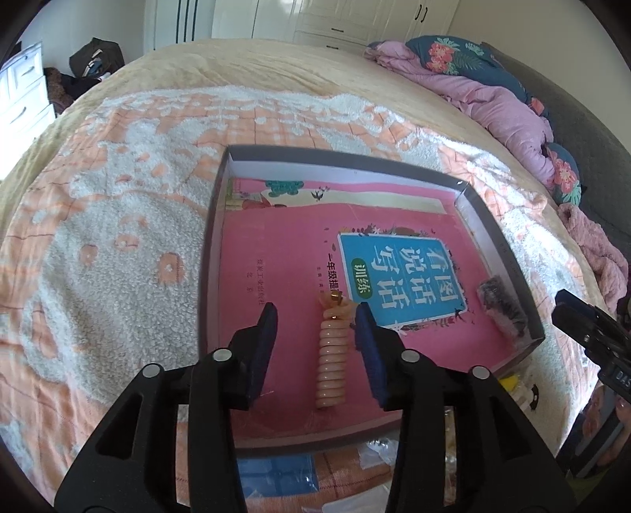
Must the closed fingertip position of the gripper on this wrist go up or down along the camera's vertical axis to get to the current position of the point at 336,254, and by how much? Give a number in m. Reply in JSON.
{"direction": "up", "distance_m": 0.033}

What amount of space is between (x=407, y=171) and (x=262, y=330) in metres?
0.24

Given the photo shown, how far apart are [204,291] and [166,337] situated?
0.05m

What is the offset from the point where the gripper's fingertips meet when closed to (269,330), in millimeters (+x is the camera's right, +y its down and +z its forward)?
(-20, 0, -28)

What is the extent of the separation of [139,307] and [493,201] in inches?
18.68

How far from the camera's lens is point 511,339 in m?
0.17

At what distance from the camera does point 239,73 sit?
45.5 centimetres

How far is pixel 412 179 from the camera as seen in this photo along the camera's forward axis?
260 mm

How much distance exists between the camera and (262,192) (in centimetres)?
21.8

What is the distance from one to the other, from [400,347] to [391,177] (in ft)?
0.70

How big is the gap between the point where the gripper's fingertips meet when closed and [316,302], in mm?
38

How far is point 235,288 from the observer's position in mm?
160

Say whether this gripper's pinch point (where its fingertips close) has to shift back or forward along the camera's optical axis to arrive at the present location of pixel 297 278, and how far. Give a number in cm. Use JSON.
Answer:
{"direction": "forward", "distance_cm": 4.5}

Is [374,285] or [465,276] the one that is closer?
[374,285]

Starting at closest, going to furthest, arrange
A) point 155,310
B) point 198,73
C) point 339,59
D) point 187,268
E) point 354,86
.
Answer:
point 155,310 < point 187,268 < point 198,73 < point 354,86 < point 339,59

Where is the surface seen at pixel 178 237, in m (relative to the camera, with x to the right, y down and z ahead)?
(-0.108, -0.011, 0.171)

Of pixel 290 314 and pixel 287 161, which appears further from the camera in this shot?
pixel 287 161

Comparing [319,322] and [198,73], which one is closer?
[319,322]

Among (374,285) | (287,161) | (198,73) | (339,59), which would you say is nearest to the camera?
(374,285)

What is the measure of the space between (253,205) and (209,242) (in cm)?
7.3

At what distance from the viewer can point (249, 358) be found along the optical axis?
0.251 ft

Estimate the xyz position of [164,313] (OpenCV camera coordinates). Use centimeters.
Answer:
(-10.1, 4.1, 13.7)

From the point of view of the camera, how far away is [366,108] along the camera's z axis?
36.8 cm

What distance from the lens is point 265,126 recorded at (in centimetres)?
29.6

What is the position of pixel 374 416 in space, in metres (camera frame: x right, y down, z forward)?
(0.038, 0.107, 0.129)

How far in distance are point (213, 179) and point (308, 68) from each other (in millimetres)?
623

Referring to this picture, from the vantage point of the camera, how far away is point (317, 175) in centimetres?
23.8
